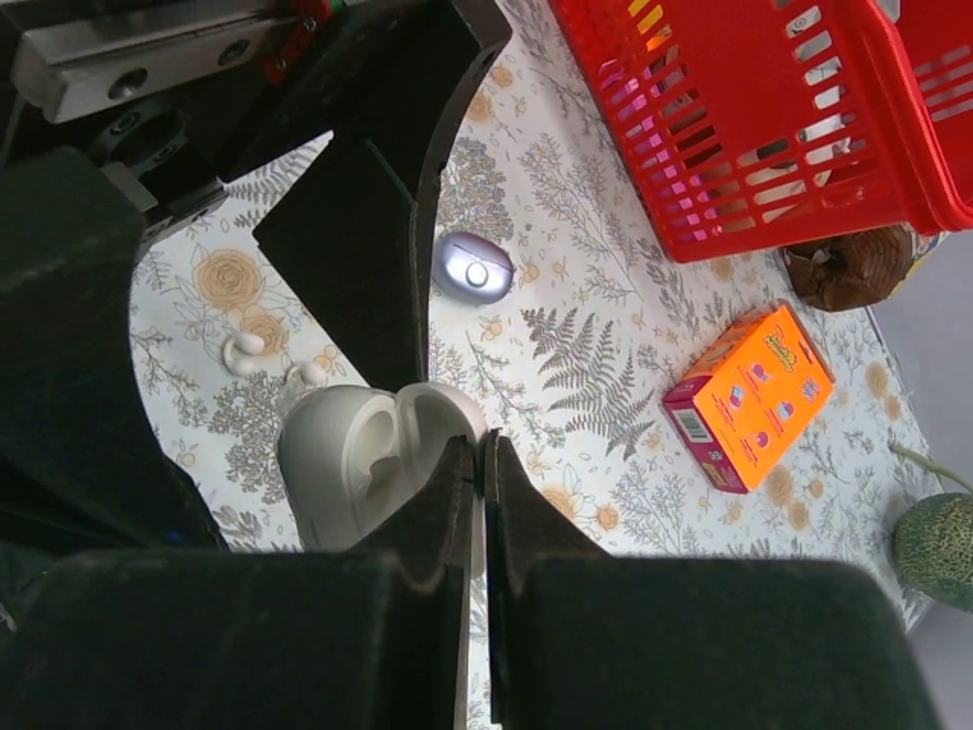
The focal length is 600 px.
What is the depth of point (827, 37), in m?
0.343
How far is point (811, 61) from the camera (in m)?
0.352
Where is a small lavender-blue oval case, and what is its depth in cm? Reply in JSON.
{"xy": [475, 269], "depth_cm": 43.0}
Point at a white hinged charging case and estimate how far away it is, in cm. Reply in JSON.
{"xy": [358, 457], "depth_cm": 13.2}
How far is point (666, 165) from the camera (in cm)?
48.9
